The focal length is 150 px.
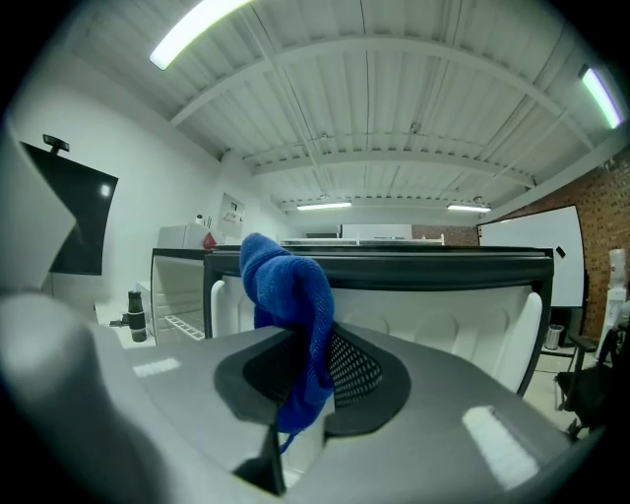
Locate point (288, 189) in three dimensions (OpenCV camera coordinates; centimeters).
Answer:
(-65.6, -137.9, 328.4)

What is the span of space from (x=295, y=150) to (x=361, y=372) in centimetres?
256.8

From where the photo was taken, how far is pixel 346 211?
12.407 feet

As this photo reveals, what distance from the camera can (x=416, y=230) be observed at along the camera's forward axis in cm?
324.8

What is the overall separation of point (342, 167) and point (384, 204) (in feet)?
5.03

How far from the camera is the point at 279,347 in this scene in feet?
0.23

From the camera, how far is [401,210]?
10.996ft

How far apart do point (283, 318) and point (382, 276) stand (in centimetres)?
7.3

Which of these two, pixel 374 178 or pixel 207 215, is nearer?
pixel 207 215

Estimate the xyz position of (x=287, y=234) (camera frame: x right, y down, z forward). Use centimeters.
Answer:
(-85.3, -41.2, 427.6)

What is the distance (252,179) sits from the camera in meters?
2.47

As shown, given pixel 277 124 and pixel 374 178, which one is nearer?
pixel 277 124

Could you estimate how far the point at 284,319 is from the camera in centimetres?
9.5

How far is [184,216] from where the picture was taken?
4.801 ft

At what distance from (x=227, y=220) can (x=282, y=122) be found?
1547 millimetres

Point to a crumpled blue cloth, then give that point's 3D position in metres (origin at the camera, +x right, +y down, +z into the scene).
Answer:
[285,286], at (-0.020, 0.025, 0.094)

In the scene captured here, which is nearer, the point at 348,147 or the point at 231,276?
the point at 231,276

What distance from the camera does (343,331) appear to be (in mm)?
88
